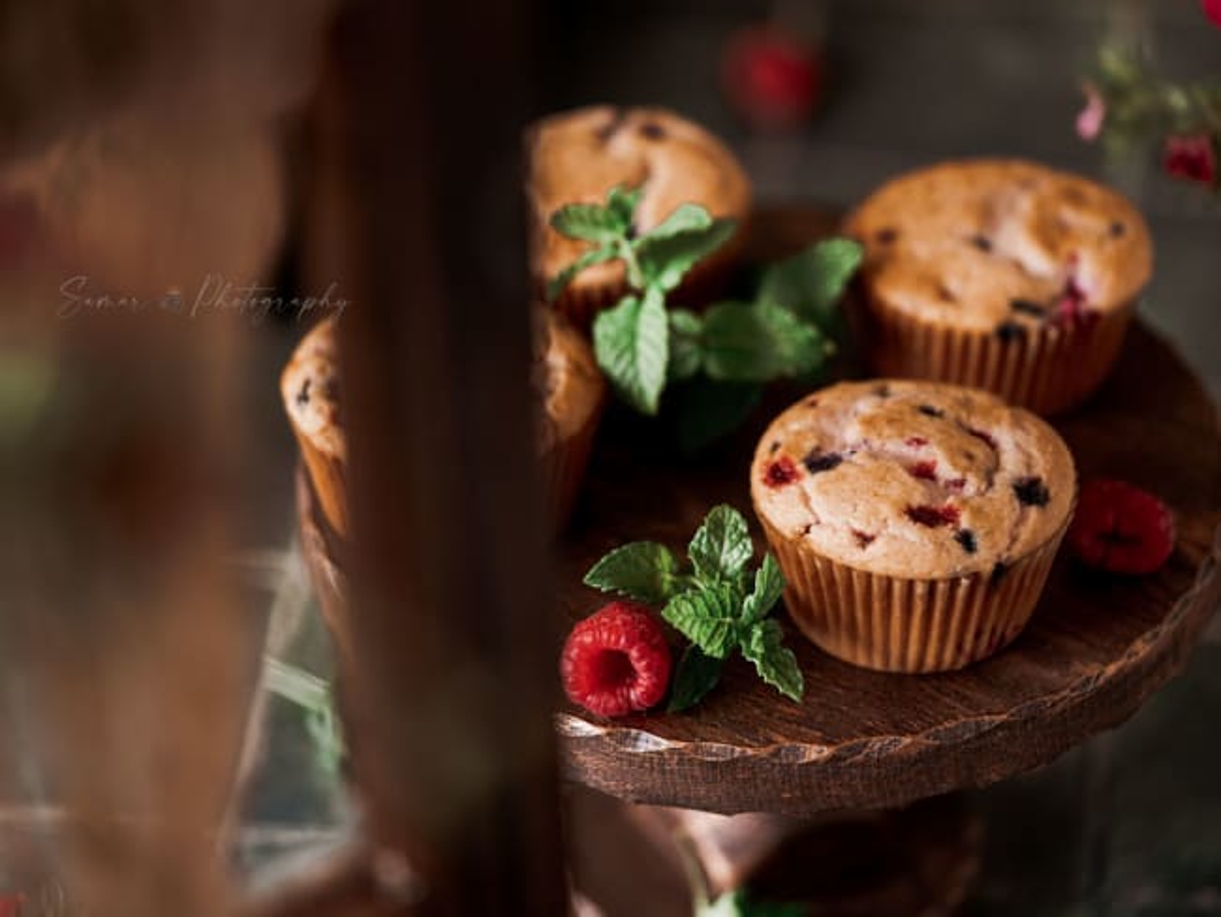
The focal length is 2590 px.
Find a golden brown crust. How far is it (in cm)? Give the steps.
Pixel: (913, 480)
Endpoints: (752, 468), (1075, 487)
Size in the image = sqrt((1075 - 752)^2 + (487 - 468)^2) = 324 px
Real size ≈ 7.0 cm
Depth = focal length * real size / size in the image = 2590 * 7.0 / 324 = 56.0 cm
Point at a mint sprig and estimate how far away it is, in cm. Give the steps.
Pixel: (714, 331)
Endpoints: (560, 271), (831, 350)
Size in the image = sqrt((831 - 560)^2 + (350 - 271)^2) = 282 px
Real size ≈ 6.5 cm
Depth = focal length * real size / size in the image = 2590 * 6.5 / 282 = 59.7 cm
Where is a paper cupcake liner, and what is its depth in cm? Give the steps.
Pixel: (908, 607)
Endpoints: (788, 604), (1032, 611)
Size in the image = sqrt((1032 - 788)^2 + (611 - 604)^2) = 244 px
Real size ≈ 5.2 cm
Depth = focal length * real size / size in the image = 2590 * 5.2 / 244 = 55.2 cm
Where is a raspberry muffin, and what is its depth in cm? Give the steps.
Pixel: (555, 389)
Endpoints: (292, 419), (600, 412)
Size in the image = sqrt((600 - 292)^2 + (419 - 412)^2) = 308 px
Real size ≈ 6.9 cm
Depth = focal length * real size / size in the image = 2590 * 6.9 / 308 = 58.0 cm
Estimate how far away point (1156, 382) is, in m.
0.643
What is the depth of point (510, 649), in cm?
37.7
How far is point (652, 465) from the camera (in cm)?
61.1
